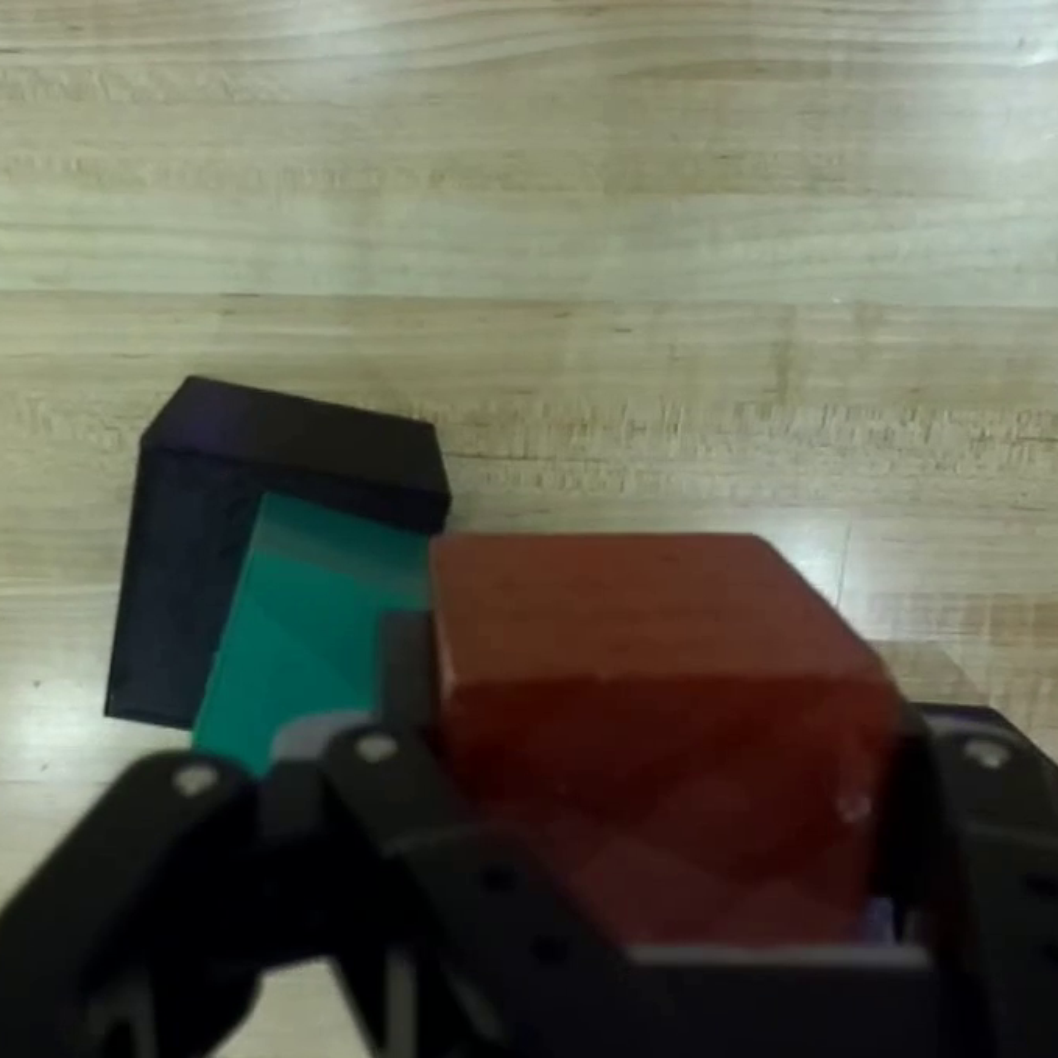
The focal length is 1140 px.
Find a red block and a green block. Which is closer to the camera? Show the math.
Red block: at (653, 655), depth ≈ 13.2 cm
Green block: at (312, 610), depth ≈ 20.0 cm
Comparison: 13.2 < 20.0
Answer: red block
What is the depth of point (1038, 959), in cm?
8.6
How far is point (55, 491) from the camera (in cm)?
31.0
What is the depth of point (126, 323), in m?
0.294
